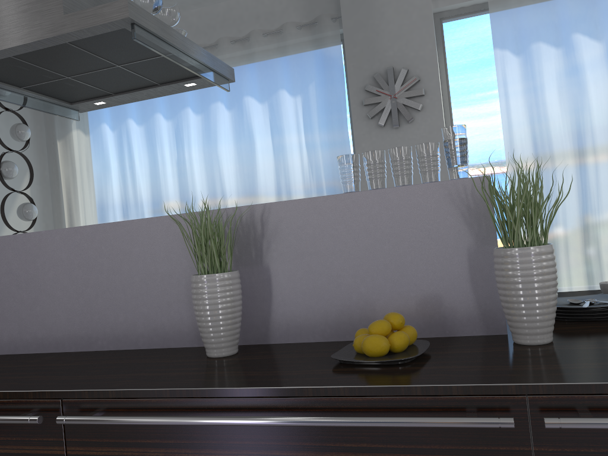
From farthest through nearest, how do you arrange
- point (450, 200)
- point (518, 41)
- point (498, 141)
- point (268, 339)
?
1. point (498, 141)
2. point (518, 41)
3. point (268, 339)
4. point (450, 200)

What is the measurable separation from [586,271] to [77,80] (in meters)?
3.72

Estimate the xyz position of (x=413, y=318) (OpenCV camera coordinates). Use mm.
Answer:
(321, 265, 1541)

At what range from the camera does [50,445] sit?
135cm

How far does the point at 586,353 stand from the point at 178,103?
4.57 m

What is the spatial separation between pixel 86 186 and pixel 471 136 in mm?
3767

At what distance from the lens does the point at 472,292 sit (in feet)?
4.89

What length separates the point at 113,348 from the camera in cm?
185

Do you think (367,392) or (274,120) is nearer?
(367,392)

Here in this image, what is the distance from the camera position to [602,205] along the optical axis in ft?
13.2

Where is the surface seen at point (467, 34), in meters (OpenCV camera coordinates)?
(1.39, -1.65, 4.49)

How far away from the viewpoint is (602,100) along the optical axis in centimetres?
399

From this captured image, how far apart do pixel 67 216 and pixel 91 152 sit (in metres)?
0.71

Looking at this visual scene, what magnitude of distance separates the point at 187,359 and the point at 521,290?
946 millimetres

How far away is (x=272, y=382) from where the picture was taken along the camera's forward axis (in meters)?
1.21

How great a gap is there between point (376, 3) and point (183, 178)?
2.35 meters

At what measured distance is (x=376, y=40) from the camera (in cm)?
444

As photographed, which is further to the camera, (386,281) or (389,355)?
(386,281)

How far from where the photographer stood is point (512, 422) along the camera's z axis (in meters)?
0.98

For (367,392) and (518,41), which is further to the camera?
(518,41)

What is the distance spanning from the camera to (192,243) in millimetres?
1551

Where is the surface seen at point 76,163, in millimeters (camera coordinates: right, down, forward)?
(-2360, -668, 5458)

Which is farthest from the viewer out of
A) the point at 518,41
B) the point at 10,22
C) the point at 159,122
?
the point at 159,122
